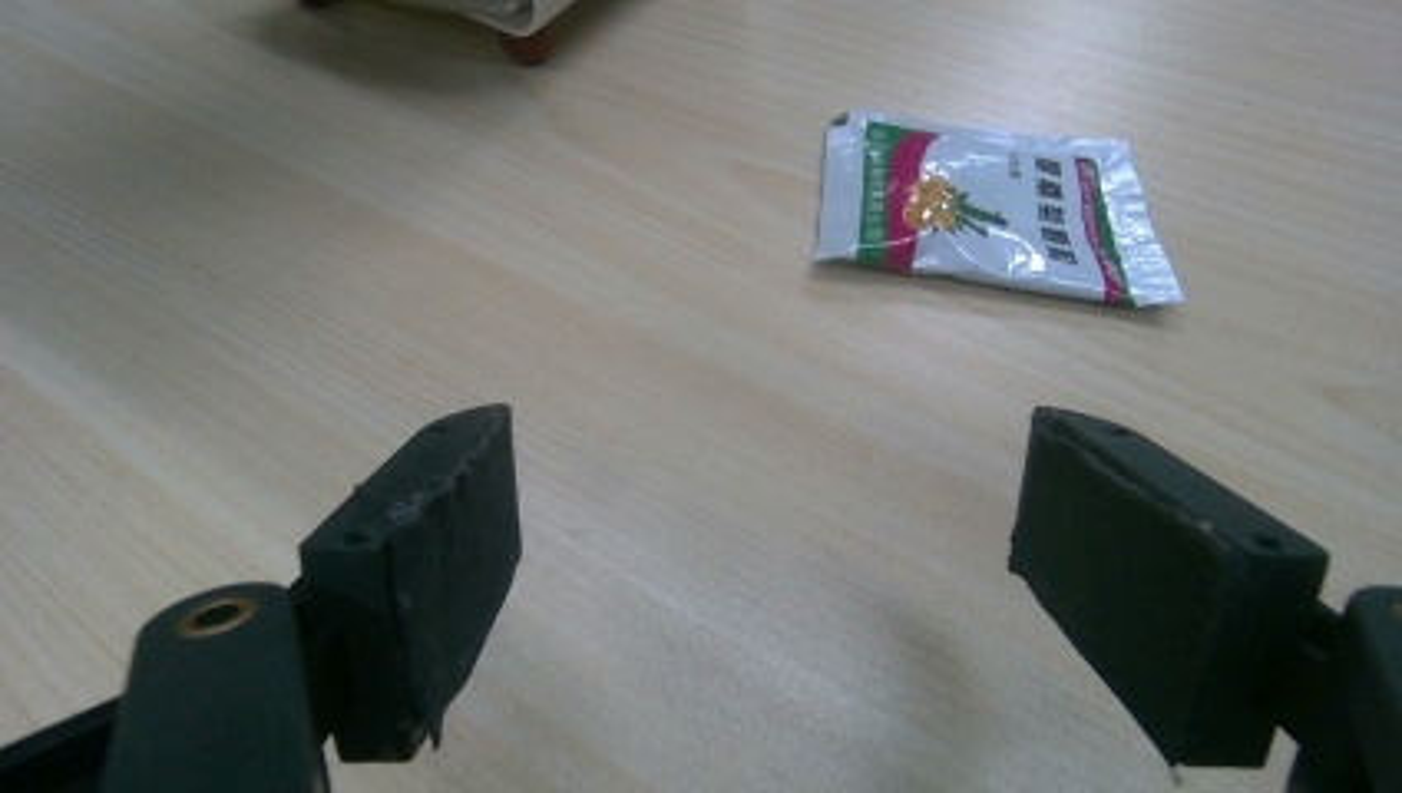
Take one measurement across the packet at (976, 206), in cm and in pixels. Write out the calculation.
Real span: about 8.2 cm
Endpoints: (825, 189), (1150, 226)
Span in pixels = sqrt((1150 - 825)^2 + (226 - 189)^2) = 327 px
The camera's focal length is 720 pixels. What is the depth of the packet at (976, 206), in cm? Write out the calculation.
Depth = focal length * real span / span in pixels = 720 * 8.2 / 327 = 18.1 cm
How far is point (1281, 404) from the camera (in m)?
0.150
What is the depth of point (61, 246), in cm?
17.6
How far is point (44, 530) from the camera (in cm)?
13.0
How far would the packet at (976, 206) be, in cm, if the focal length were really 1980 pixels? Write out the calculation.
Depth = focal length * real span / span in pixels = 1980 * 8.2 / 327 = 49.7 cm
